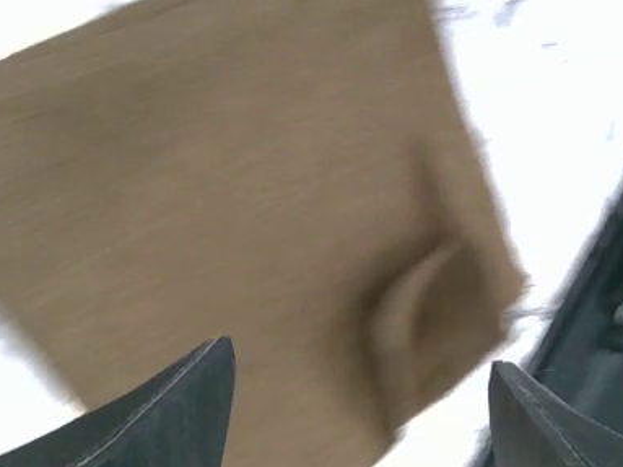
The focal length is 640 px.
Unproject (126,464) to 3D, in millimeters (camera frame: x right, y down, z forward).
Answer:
(-26, 32, 89)

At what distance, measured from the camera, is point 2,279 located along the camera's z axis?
25.4 centimetres

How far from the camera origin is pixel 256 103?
30.3 cm

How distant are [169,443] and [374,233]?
0.238 metres

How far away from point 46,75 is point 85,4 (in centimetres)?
3.2

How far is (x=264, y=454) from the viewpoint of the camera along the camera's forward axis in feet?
1.001

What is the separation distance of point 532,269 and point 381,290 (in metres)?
0.126

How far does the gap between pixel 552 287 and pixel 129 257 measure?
276mm

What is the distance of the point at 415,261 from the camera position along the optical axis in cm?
34.8

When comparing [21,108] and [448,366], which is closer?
[21,108]

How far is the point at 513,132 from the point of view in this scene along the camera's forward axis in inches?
15.26

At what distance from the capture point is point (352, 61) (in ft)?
1.076

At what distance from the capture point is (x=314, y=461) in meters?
0.319

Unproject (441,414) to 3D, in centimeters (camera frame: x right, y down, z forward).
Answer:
(7.8, 10.8, 36.9)

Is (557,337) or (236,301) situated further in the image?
(557,337)

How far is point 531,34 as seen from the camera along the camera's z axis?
1.282 feet

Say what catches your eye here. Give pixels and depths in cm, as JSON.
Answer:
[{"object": "napkin", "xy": [191, 173], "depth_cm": 28.6}]

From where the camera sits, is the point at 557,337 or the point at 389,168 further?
the point at 557,337
